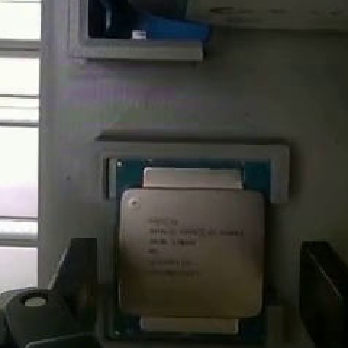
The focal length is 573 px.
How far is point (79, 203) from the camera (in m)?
0.177
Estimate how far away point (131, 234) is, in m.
0.164
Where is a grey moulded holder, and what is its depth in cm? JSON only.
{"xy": [276, 173], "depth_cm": 16.6}
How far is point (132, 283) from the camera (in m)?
0.165
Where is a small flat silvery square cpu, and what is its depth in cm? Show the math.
Location: (191, 250)
Edge pixels: (117, 254), (264, 257)
Size in pixels = √((264 - 117)² + (257 - 254)²) = 147 px
Physical size ≈ 4.2 cm
Distance from the camera = focal length · physical size / size in pixels = 573 · 4.2 / 147 = 16.4 cm
